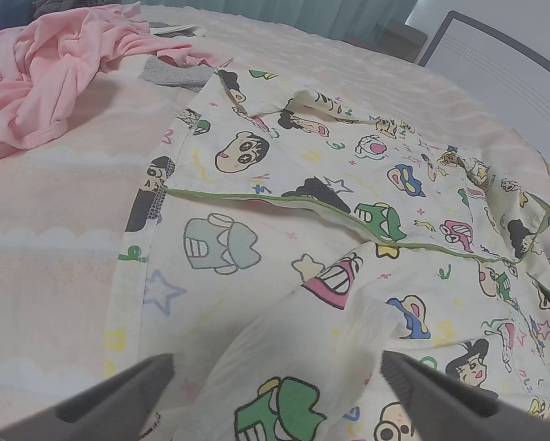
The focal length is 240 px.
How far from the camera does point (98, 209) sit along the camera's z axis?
0.435ft

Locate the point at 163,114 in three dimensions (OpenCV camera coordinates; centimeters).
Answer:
(-10.7, -10.3, 21.1)

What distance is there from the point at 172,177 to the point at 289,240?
90 mm

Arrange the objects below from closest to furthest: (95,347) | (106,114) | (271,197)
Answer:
(95,347)
(271,197)
(106,114)

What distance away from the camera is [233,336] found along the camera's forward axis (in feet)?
0.361

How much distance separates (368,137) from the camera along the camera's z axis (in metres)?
0.276

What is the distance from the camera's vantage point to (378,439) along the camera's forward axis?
8.7 centimetres

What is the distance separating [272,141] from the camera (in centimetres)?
20.9

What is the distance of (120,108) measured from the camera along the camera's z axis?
0.674ft

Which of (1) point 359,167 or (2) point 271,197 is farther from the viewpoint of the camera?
(1) point 359,167

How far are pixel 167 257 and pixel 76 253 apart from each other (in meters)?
0.055

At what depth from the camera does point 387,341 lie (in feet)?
0.357

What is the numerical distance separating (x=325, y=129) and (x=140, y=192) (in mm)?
213

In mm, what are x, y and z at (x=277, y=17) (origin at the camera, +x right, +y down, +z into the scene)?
(14, -1090, 1080)

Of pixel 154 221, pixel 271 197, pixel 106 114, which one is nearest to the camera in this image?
pixel 154 221

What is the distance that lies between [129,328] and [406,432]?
0.508 feet

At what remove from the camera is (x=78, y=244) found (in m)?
0.115

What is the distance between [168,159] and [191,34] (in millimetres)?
426

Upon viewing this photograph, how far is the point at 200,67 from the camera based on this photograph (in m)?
0.292

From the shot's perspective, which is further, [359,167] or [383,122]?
[383,122]

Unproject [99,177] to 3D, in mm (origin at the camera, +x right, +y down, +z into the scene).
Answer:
(-125, -32, 148)

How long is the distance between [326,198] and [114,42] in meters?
0.324

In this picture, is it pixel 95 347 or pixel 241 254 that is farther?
pixel 241 254
